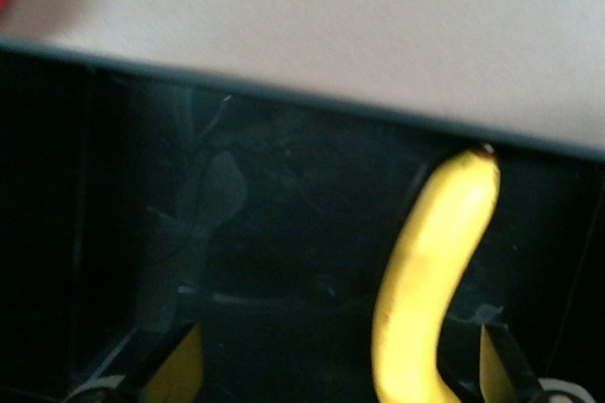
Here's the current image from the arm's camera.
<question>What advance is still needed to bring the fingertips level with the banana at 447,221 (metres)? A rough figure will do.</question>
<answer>0.08 metres.</answer>
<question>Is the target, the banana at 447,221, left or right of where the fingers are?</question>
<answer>Right.</answer>
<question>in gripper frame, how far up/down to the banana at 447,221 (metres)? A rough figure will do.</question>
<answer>0.03 metres up.</answer>
